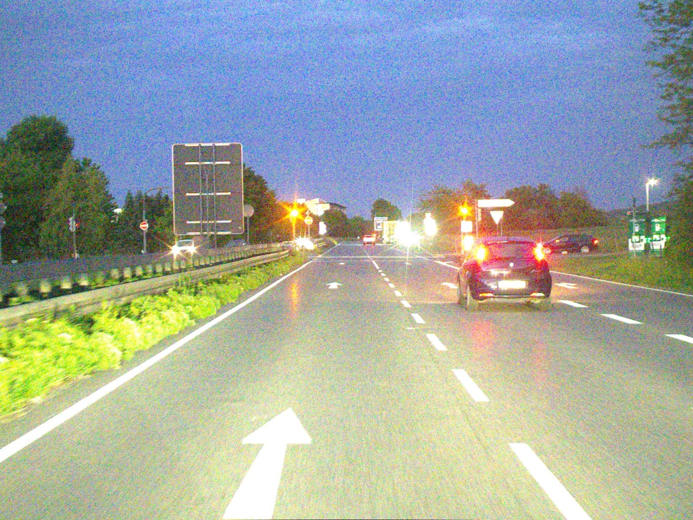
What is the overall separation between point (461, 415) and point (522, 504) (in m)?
4.27

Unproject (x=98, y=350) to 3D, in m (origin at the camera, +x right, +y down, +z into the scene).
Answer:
(-2.69, 0.97, 16.09)

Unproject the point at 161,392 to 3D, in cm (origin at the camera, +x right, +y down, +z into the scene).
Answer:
(-181, 129, 1456)

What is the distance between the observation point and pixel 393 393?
14600 mm

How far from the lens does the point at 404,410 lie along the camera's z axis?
13092mm

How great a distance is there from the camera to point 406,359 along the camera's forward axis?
1853cm

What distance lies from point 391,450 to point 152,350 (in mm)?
9022

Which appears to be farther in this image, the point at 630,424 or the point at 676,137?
the point at 676,137

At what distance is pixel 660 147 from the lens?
47286mm

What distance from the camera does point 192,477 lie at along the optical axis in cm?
950

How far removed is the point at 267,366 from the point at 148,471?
792 cm

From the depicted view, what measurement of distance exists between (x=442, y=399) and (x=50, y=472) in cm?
519

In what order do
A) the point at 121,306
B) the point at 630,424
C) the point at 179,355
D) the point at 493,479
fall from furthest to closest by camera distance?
1. the point at 121,306
2. the point at 179,355
3. the point at 630,424
4. the point at 493,479

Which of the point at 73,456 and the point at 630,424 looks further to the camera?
the point at 630,424

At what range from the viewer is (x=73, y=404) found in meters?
13.5

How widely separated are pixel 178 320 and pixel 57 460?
1158 cm

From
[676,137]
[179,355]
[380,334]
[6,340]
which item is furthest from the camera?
[676,137]

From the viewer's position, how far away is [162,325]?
796 inches

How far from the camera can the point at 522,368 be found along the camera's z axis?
56.6 feet

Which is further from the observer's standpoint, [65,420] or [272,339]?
[272,339]

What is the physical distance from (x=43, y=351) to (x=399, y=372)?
4304mm

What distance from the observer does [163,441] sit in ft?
36.5

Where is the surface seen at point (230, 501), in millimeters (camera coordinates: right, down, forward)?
(-670, 1389, 8603)
